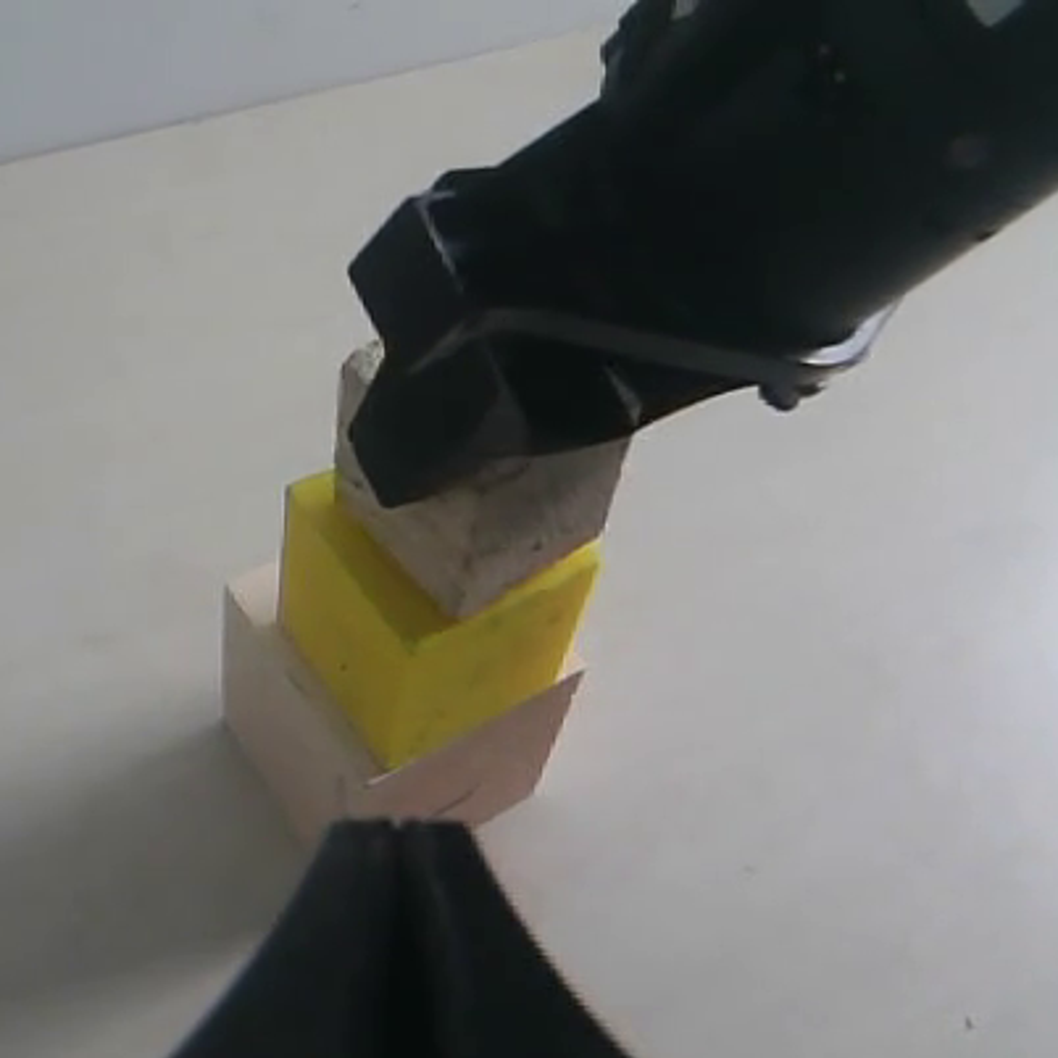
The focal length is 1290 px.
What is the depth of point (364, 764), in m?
0.355
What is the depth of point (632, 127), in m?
0.220
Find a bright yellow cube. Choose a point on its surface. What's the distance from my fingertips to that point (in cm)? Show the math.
Where the fingertips would meet: pixel (412, 918), depth ~ 12.0 cm
Bright yellow cube: pixel (414, 677), depth ~ 32.1 cm
Forward = object depth - fingertip depth = 32.1 - 12.0 = 20.1 cm
Right of the fingertips ~ 0.3 cm
Down from the fingertips ~ -0.6 cm
Straight-line distance = sqrt(forward**2 + right**2 + down**2) = sqrt(20.1**2 + 0.3**2 + (-0.6)**2) = 20.1 cm
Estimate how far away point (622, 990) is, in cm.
40.7
